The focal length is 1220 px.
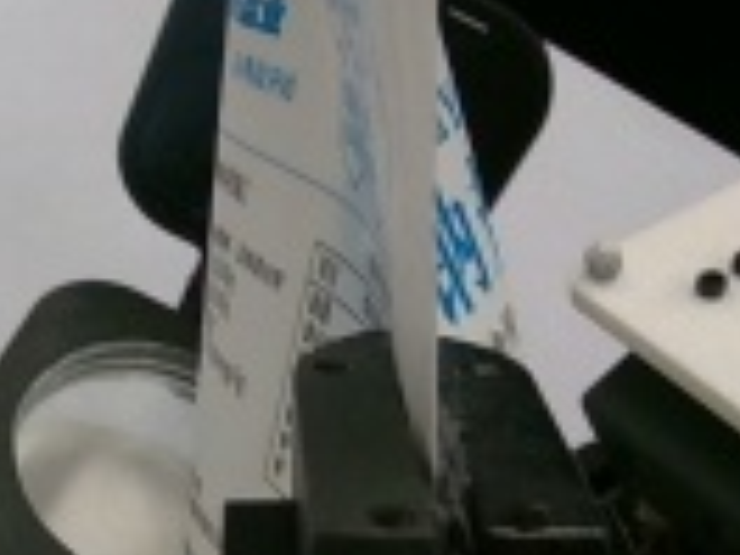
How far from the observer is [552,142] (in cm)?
50.7

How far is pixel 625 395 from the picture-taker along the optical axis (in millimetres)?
178

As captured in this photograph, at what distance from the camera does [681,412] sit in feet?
0.572

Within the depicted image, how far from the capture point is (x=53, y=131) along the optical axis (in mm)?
400

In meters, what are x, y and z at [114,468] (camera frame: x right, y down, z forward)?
(-0.051, 0.038, 0.238)

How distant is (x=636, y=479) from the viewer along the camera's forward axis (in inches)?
6.91

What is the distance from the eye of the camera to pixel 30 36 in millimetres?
427

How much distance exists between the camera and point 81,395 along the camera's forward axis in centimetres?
24.2

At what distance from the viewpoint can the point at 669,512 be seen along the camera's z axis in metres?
0.172

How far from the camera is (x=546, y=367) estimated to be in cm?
41.8

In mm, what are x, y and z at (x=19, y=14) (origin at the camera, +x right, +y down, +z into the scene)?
(-123, -92, 432)

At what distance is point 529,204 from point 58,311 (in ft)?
0.859

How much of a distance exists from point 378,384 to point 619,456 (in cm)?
8.2

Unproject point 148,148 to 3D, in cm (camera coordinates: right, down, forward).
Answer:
(-4.5, -2.6, 25.0)
